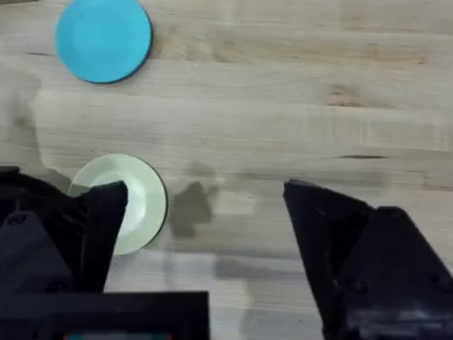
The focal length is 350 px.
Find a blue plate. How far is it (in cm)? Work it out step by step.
Location: (103, 27)
Opposite edges: (56, 41), (150, 41)
Size in the image = 150 - 56 = 94 px
True size: about 11.4 cm
Depth = focal length * true size / size in the image = 350 * 11.4 / 94 = 42.4 cm
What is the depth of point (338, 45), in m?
0.406
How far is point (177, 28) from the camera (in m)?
0.415
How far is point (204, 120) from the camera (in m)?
0.405
